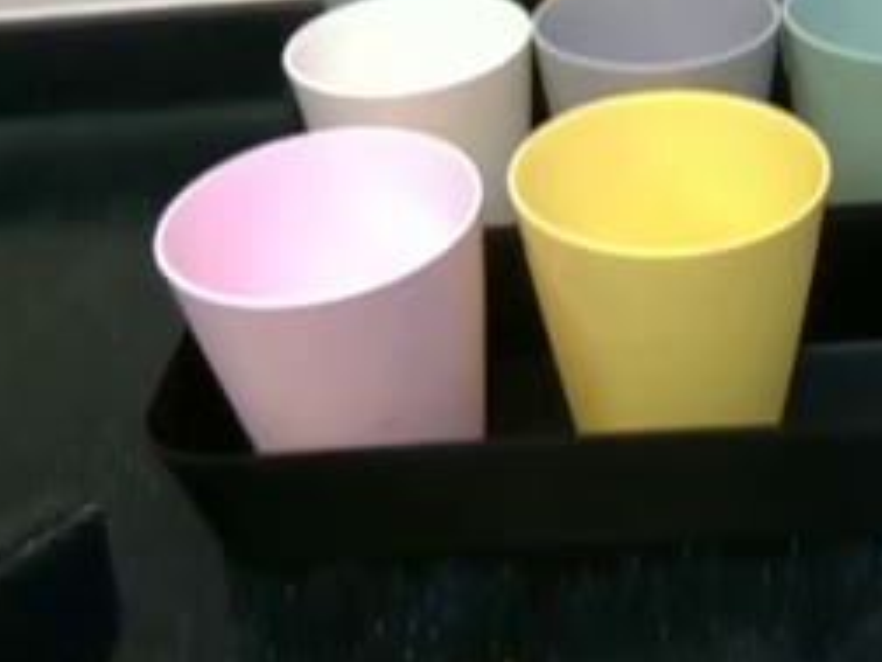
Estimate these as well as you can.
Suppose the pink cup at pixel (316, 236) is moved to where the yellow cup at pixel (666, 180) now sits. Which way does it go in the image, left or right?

Right

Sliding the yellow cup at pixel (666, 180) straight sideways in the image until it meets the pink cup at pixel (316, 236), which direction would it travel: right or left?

Left

